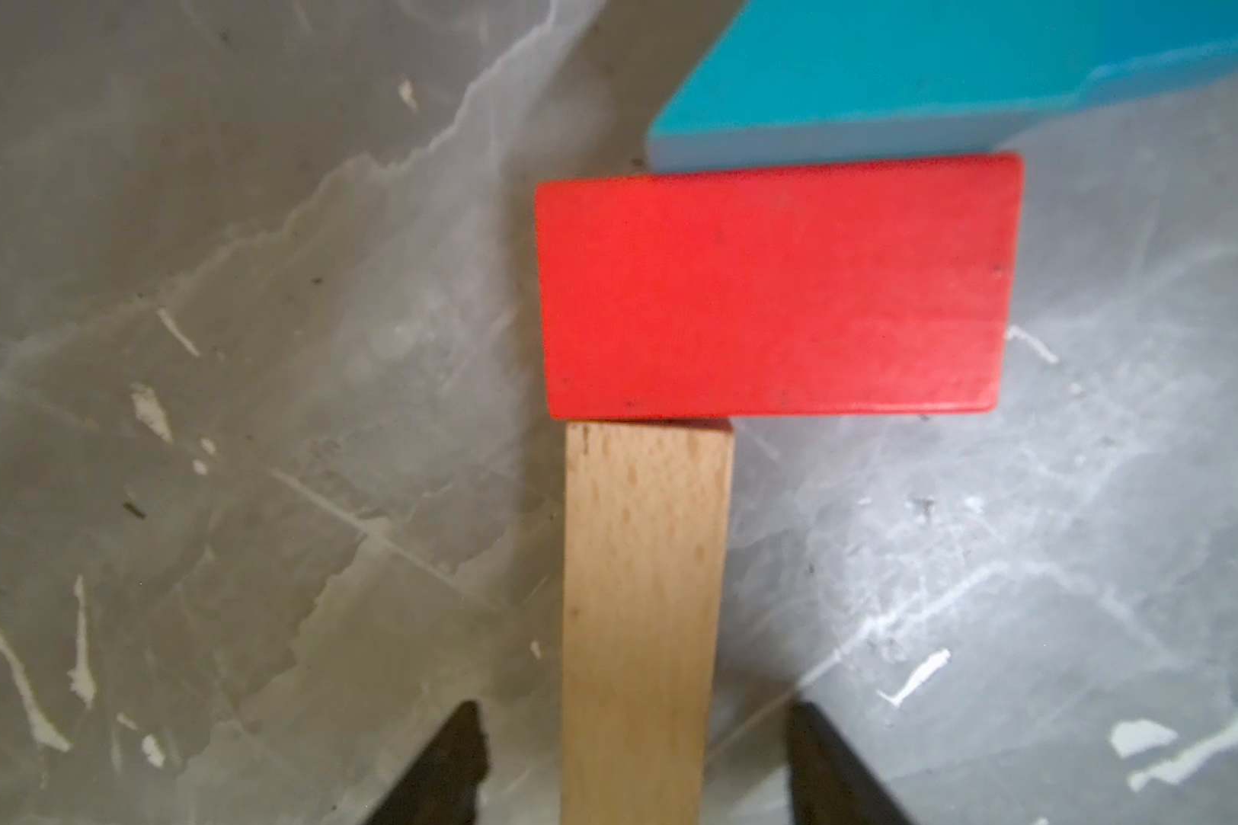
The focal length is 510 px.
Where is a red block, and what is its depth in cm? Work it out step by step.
Pixel: (778, 290)
Opposite edges: (541, 308), (1011, 281)
Size in pixels = sqrt((1011 - 541)^2 + (308 - 281)^2) = 471 px
Actual size ≈ 5.9 cm
Distance = focal length * actual size / size in pixels = 510 * 5.9 / 471 = 6.4 cm
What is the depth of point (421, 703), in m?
0.104
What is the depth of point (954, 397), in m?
0.066
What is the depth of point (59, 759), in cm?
11.9
